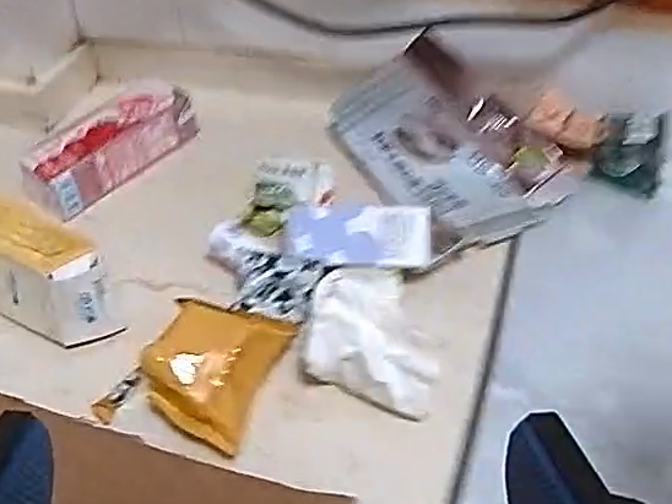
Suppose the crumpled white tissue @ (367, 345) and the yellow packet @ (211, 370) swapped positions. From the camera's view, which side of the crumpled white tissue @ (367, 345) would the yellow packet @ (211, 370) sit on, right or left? Right
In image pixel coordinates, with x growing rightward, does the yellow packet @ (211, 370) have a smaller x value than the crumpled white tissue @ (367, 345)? Yes
